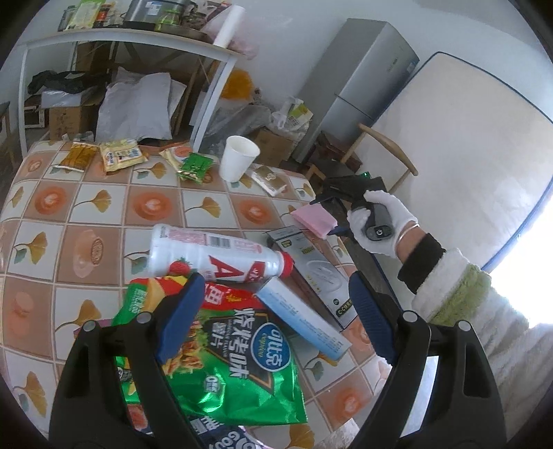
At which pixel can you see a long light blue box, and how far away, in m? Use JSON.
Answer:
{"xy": [304, 321], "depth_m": 0.220}

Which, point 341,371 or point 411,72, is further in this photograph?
point 411,72

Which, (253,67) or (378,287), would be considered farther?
(253,67)

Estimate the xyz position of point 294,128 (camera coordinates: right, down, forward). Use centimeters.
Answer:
(14.6, -79.4, 171.7)

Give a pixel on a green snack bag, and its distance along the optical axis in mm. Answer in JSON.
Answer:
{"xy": [242, 373], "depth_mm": 154}

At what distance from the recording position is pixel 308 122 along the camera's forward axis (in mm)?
1650

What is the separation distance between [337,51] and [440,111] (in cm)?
109.9

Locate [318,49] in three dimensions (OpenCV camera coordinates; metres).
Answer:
(0.413, -1.733, 1.613)

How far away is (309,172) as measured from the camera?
3.526 feet

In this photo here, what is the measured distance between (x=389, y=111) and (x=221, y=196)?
1.799 meters

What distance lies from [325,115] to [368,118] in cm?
47.2

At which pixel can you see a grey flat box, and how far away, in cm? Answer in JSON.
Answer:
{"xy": [311, 269], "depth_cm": 33.9}

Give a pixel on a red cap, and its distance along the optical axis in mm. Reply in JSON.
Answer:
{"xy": [287, 264], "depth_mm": 302}

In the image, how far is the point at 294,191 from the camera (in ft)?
1.854

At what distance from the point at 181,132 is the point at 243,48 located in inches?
39.29

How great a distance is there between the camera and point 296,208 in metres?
0.507

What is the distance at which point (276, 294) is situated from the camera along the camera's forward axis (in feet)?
0.750

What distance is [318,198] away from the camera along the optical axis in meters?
0.441

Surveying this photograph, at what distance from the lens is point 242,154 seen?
0.396 metres

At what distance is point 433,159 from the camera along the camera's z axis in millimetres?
1155

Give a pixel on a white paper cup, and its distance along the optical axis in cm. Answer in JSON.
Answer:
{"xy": [238, 159], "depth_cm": 40.6}

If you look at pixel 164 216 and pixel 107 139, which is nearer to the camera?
pixel 164 216
